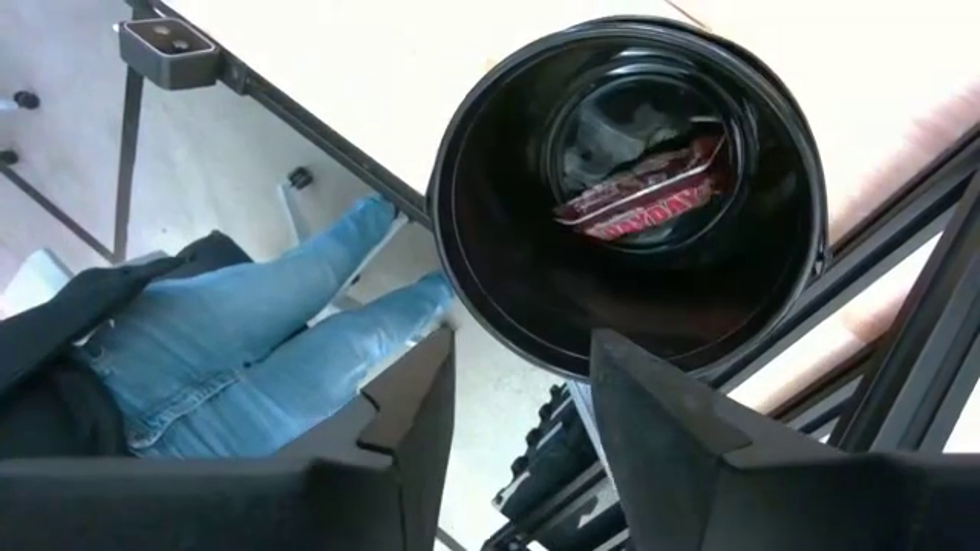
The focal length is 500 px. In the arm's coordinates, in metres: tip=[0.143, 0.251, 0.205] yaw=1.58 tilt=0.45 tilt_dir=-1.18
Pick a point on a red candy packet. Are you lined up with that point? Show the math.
Red candy packet: at (668, 184)
Spot straight below the gripper: (663, 134)
Error right in the image ≈ 0.009 m
Error up in the image ≈ -0.021 m
Image right, in the arm's axes = (cos(yaw), sin(yaw)) = (cos(1.58), sin(1.58)) = (-0.009, 1.000)
Image up, in the arm's axes = (-sin(yaw), cos(yaw)) = (-1.000, -0.009)
Move = error right × image right + error up × image up = 0.009 × (-0.009, 1.000) + (-0.021) × (-1.000, -0.009) = (0.021, 0.009) m
Target = tip + move = (0.143, 0.251) + (0.021, 0.009) = (0.164, 0.260) m
Length of the move = √(0.021² + 0.009²) = 0.023 m
Lined up (within 0.02 m)? 0.023 ≥ 0.02, so no
